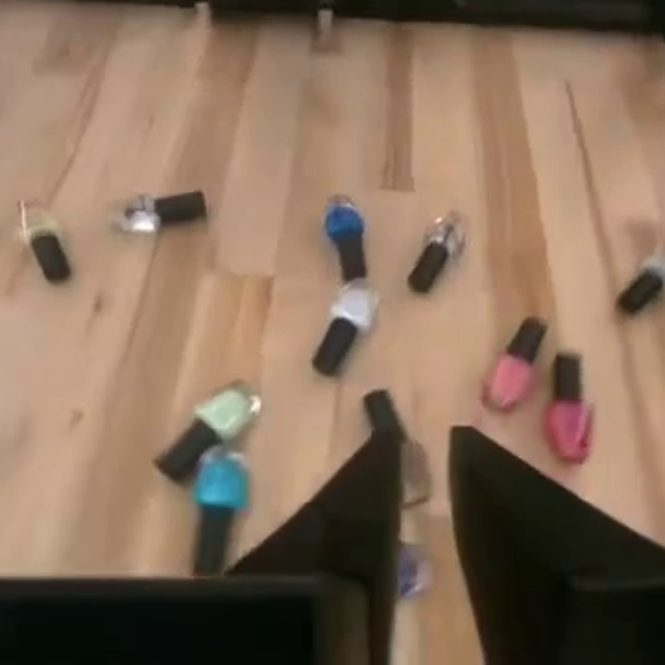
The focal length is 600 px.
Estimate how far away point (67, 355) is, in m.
0.348
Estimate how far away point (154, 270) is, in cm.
38.5
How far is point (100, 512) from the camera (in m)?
0.299
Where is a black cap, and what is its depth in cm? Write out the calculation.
Location: (200, 440)
Edge pixels: (167, 475), (212, 428)
Apparent size = sqrt((212 - 167)^2 + (475 - 428)^2) = 65 px
True size: about 3.1 cm
Distance from the camera = focal length * true size / apparent size = 600 * 3.1 / 65 = 28.6 cm
